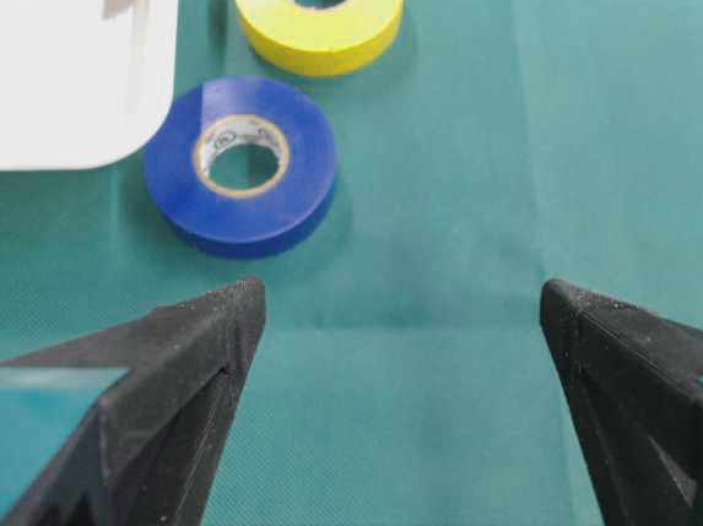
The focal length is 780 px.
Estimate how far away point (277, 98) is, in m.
0.318
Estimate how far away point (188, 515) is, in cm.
12.8
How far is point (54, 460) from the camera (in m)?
0.091
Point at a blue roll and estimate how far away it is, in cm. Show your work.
Pixel: (230, 112)
Opposite edges: (145, 167), (336, 167)
Size in pixels = 336 - 145 = 191 px
Actual size ≈ 7.4 cm
Distance = focal length × actual size / size in pixels = 780 × 7.4 / 191 = 30.2 cm
